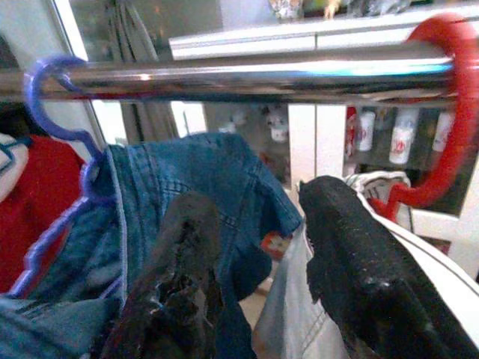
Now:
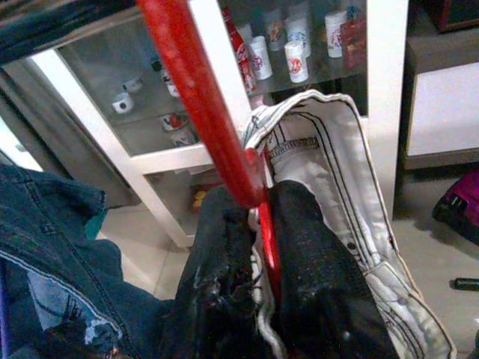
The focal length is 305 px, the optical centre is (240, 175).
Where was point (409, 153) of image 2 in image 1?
out of view
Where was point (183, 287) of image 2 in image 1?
on the gripper
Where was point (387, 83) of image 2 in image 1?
out of view
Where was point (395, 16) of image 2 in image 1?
out of view
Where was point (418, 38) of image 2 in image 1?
out of view
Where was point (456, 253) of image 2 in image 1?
out of view
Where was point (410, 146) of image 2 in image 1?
out of view
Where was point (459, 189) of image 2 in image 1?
out of view
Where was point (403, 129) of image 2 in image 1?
out of view
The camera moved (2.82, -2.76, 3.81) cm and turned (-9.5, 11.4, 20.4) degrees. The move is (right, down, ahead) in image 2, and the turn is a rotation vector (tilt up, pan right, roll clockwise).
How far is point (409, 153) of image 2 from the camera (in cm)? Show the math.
Same point in image 1: out of view, so can't triangulate
Estimated depth ≈ 75.6 cm
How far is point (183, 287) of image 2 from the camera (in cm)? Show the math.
Same point in image 1: it moves with the camera, so can't triangulate
Estimated depth ≈ 6.0 cm
